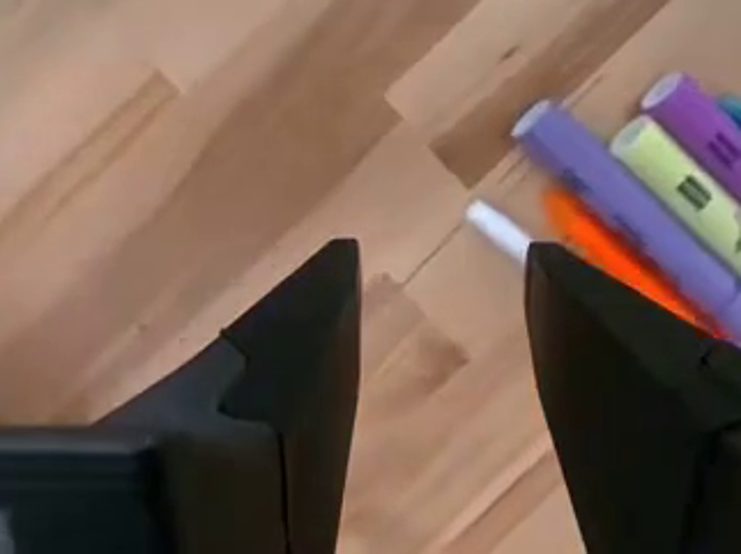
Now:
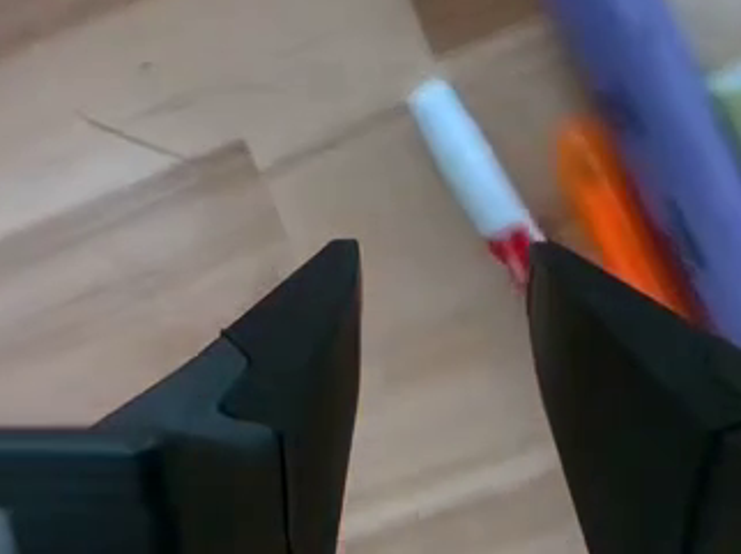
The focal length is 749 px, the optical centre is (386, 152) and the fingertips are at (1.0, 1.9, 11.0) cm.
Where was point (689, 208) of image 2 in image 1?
[625, 215]
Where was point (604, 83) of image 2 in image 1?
[560, 169]
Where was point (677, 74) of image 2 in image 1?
[593, 150]
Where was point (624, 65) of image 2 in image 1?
[566, 155]
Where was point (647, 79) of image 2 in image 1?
[579, 158]
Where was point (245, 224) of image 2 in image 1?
[400, 317]
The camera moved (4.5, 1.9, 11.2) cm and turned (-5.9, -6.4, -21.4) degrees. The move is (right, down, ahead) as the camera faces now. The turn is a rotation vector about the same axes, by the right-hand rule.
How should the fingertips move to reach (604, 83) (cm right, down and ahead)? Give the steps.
Same point in image 1: (560, 169)
Lens distortion: small
With the camera's turn undone = (560, 169) rotated by (5.9, 6.4, 21.4) degrees = (644, 173)
Parallax in y = 173 − 83 = 90 px
Pixels from centre = 173 − 152 = 21 px
Depth = (focal length × move down − pixels from centre × move ahead) / parallax = (749 × 1.9 − 21 × 11.2) / 90 = (1423.1 − 235.2) / 90 = 1187.9 / 90 = 13.2 cm
Right of the camera = (x − centre x) × depth / focal length = (604 − 386) × 13.2 / 749 = 3.8 cm
Down from the camera = (y − centre y) × depth / focal length = (83 − 152) × 13.2 / 749 = -1.2 cm
Offset = (right, down, depth) − fingertips = (3.8, -1.2, 13.2) − (1.0, 1.9, 11.0) = (2.8, -3.1, 2.2) cm
Is that point where the fingertips would close? no
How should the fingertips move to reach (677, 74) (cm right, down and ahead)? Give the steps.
Same point in image 1: (593, 150)
Lens distortion: small
With the camera's turn undone = (593, 150) rotated by (5.9, 6.4, 21.4) degrees = (685, 167)
Parallax in y = 167 − 74 = 93 px
Pixels from centre = 167 − 152 = 15 px
Depth = (focal length × move down − pixels from centre × move ahead) / parallax = (749 × 1.9 − 15 × 11.2) / 93 = (1423.1 − 168) / 93 = 1255.1 / 93 = 13.5 cm
Right of the camera = (x − centre x) × depth / focal length = (677 − 386) × 13.5 / 749 = 5.2 cm
Down from the camera = (y − centre y) × depth / focal length = (74 − 152) × 13.5 / 749 = -1.4 cm
Offset = (right, down, depth) − fingertips = (5.2, -1.4, 13.5) − (1.0, 1.9, 11.0) = (4.2, -3.3, 2.5) cm
Is that point where the fingertips would close? no
